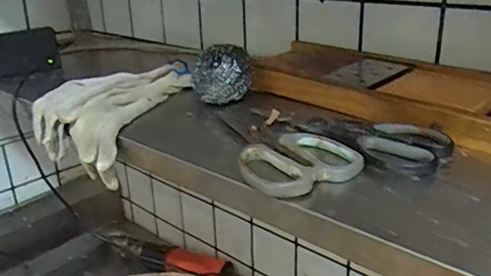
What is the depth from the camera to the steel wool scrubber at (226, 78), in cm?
53.4
